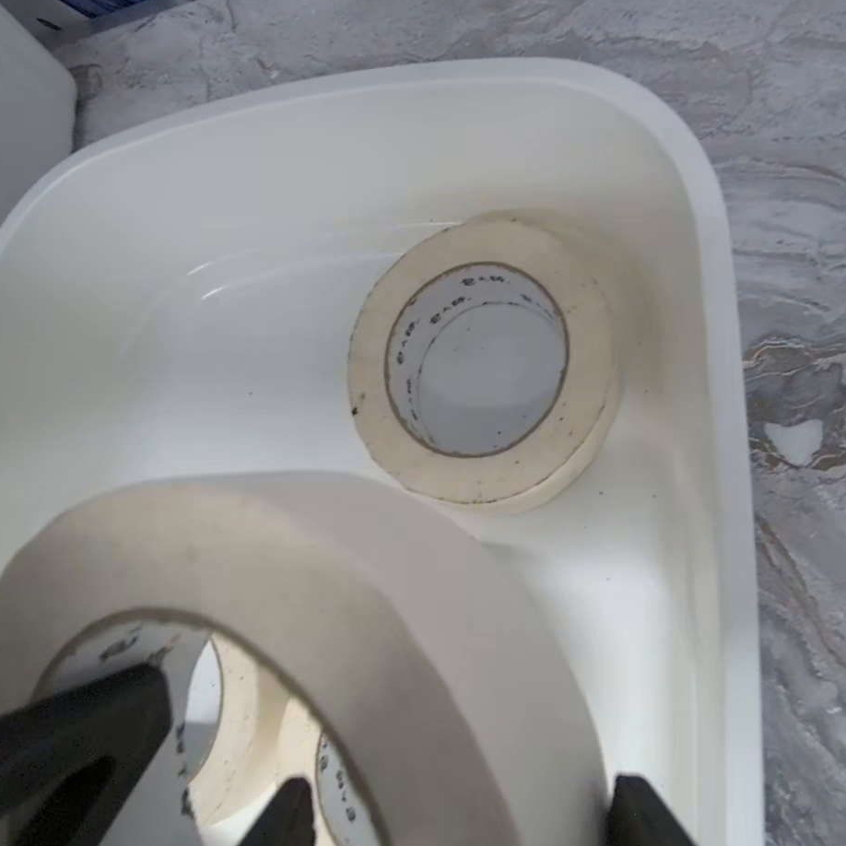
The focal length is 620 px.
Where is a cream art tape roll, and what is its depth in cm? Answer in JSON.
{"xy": [480, 349], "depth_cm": 30.7}
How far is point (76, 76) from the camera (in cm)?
43.8
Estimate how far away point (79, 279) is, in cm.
32.6
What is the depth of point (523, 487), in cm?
24.5
